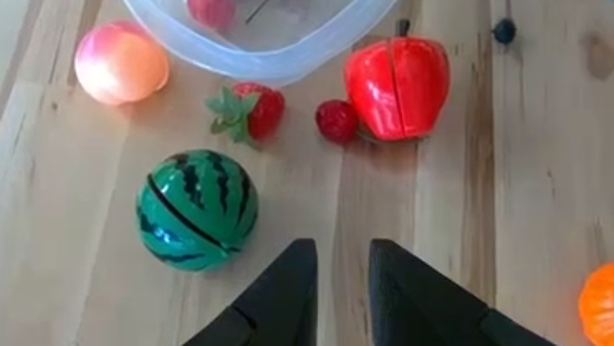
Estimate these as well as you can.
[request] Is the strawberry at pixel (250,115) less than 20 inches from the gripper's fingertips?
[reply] Yes.
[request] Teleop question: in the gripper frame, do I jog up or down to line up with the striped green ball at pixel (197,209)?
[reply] down
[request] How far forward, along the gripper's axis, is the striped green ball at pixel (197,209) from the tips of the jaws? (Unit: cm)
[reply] 13.3
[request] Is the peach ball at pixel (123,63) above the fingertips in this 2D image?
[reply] Yes.
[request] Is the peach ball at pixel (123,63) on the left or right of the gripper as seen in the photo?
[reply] left
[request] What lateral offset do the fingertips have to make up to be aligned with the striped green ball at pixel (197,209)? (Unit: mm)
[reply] 60 left
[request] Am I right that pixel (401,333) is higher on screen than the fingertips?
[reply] No.
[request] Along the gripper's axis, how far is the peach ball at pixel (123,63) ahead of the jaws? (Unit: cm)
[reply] 21.6
